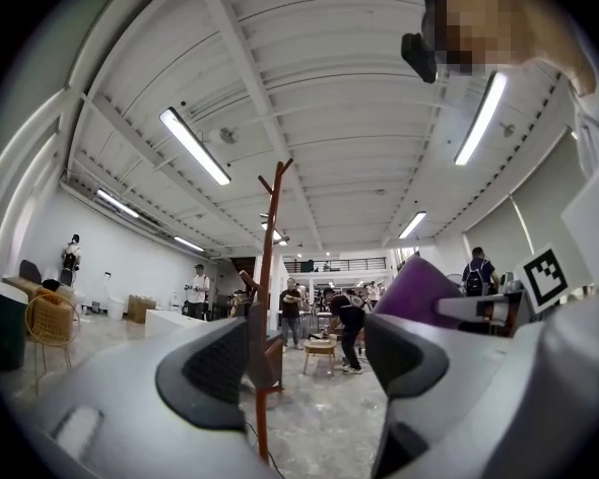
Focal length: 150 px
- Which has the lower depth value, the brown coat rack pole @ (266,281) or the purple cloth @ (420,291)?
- The purple cloth.
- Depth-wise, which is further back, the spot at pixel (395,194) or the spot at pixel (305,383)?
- The spot at pixel (395,194).
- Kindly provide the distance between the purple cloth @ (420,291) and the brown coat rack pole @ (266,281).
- Roughly 0.41 metres.
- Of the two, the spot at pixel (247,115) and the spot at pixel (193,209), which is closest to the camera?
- The spot at pixel (247,115).
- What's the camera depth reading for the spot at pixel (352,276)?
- Roughly 4.51 metres.
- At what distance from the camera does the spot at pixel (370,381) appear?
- Roughly 1.41 metres.
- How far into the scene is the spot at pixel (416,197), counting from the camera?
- Roughly 2.37 metres.
